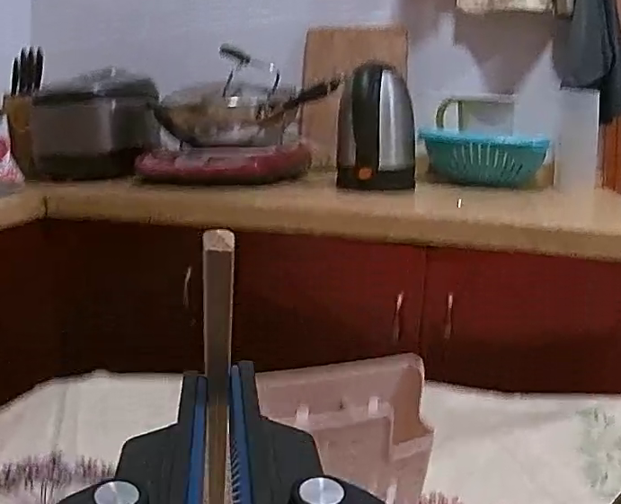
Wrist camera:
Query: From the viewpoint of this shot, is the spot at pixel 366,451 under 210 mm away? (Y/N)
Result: N
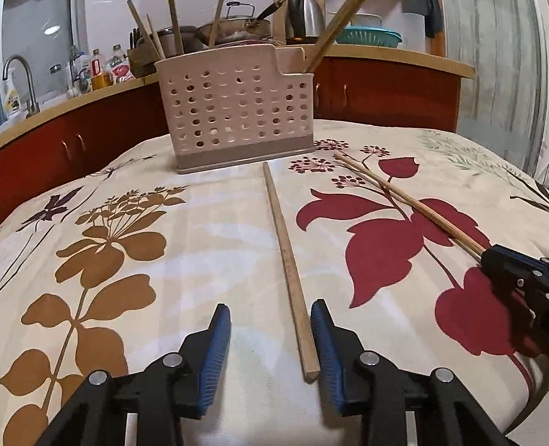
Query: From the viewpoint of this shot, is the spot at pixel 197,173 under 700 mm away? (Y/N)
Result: Y
